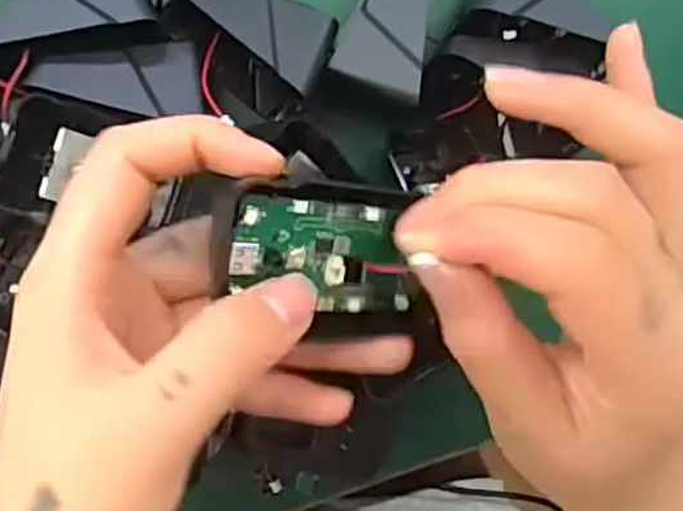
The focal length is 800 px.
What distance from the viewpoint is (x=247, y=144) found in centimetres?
20.8

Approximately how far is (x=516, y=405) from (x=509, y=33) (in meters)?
0.166

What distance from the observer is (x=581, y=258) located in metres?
0.182

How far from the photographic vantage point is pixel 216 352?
0.188 m

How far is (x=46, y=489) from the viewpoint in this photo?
18.8cm

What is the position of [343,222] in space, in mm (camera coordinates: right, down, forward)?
(1, -9, 215)

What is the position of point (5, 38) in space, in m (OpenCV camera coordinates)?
(-0.118, -0.077, 0.278)

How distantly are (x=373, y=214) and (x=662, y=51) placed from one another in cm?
21.5

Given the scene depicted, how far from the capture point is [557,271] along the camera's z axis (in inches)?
7.20

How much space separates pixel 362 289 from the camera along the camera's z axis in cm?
22.5

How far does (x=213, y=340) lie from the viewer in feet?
0.616

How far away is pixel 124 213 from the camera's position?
0.205 metres

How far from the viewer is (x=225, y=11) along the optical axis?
0.950 feet

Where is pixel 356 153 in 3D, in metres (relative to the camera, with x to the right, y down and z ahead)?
(0.006, -0.041, 0.320)
